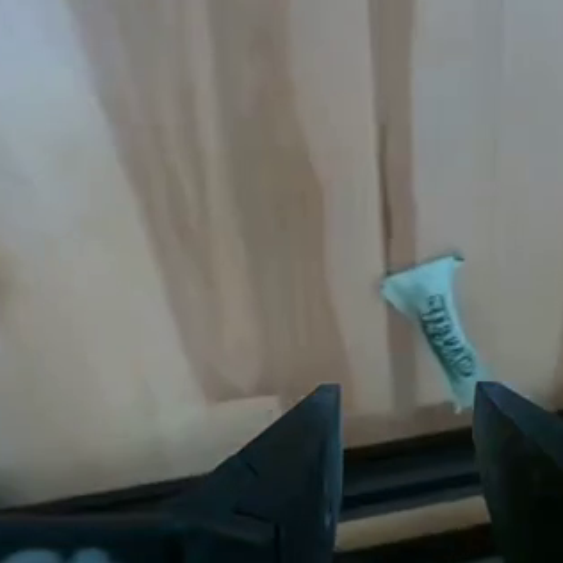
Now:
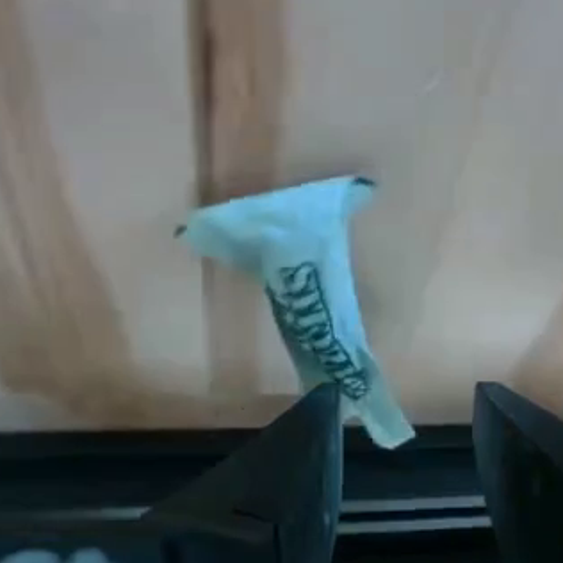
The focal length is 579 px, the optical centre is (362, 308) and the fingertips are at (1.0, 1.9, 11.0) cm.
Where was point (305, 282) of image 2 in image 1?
[437, 304]
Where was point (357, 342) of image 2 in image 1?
[467, 342]
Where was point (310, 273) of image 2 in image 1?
[439, 299]
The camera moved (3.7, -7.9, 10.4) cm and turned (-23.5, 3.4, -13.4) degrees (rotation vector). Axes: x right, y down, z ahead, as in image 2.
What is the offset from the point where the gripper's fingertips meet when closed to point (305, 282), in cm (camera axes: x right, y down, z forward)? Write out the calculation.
In image 1: (437, 304)
Lens distortion: small
Without the rotation = (437, 304) rotated by (23.5, -3.4, 13.4) degrees = (435, 70)
Parallax in y = 70 - 282 = -212 px
Pixels from centre = 70 - 308 = -238 px
Depth = (focal length × move down - pixels from centre × move ahead) / parallax = (579 × (-7.9) - (-238) × 10.4) / (-212) = (-4574.1 - (-2475.2)) / (-212) = -2098.9 / (-212) = 9.9 cm
Right of the camera = (x - centre x) × depth / focal length = (305 - 362) × 9.9 / 579 = -1.0 cm
Down from the camera = (y - centre y) × depth / focal length = (282 - 308) × 9.9 / 579 = -0.4 cm
From the fingertips = (right, down, depth) - fingertips = (-1.0, -0.4, 9.9) - (1.0, 1.9, 11.0) = (-2.0, -2.3, -1.1) cm
Between the fingers? no
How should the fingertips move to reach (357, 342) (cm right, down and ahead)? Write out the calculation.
In image 1: (467, 342)
Lens distortion: small
Without the rotation = (467, 342) rotated by (23.5, -3.4, 13.4) degrees = (454, 120)
Parallax in y = 120 - 342 = -222 px
Pixels from centre = 120 - 308 = -188 px
Depth = (focal length × move down - pixels from centre × move ahead) / parallax = (579 × (-7.9) - (-188) × 10.4) / (-222) = (-4574.1 - (-1955.2)) / (-222) = -2618.9 / (-222) = 11.8 cm
Right of the camera = (x - centre x) × depth / focal length = (357 - 362) × 11.8 / 579 = -0.1 cm
Down from the camera = (y - centre y) × depth / focal length = (342 - 308) × 11.8 / 579 = 0.7 cm
From the fingertips = (right, down, depth) - fingertips = (-0.1, 0.7, 11.8) - (1.0, 1.9, 11.0) = (-1.1, -1.2, 0.8) cm
Between the fingers? maybe
